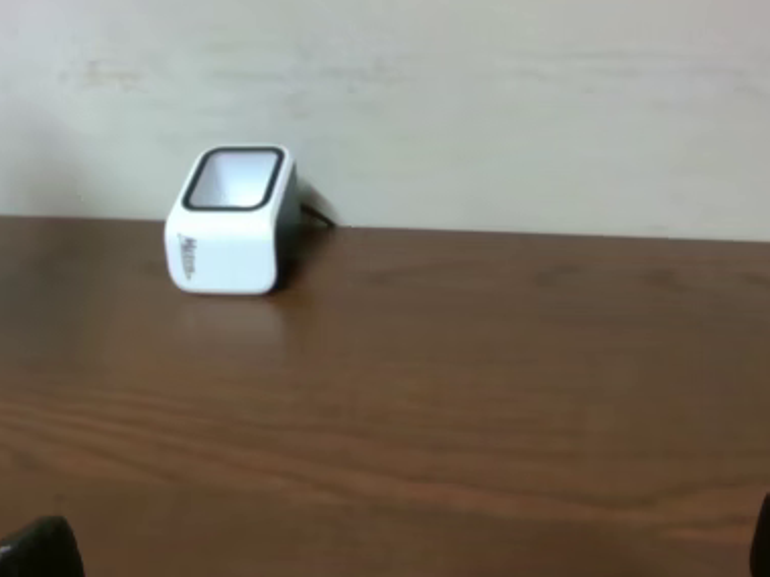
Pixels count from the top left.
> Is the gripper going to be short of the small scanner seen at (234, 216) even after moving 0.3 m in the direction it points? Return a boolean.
true
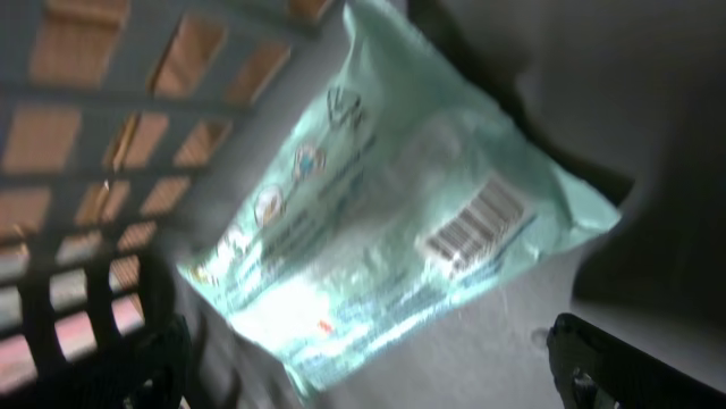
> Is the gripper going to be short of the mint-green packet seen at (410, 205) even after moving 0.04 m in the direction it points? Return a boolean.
false
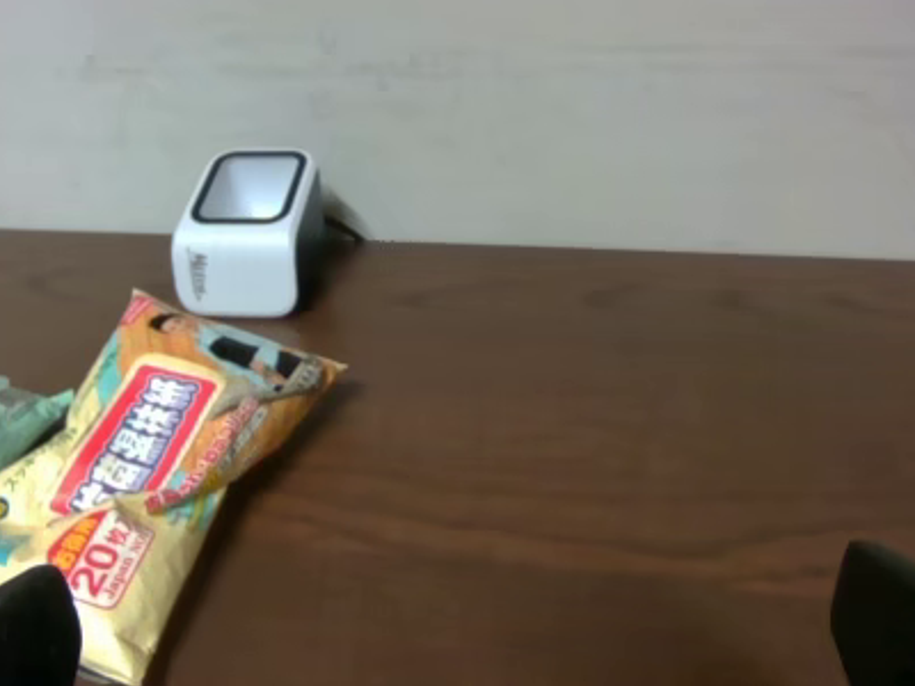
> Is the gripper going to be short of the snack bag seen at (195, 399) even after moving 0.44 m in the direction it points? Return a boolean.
false
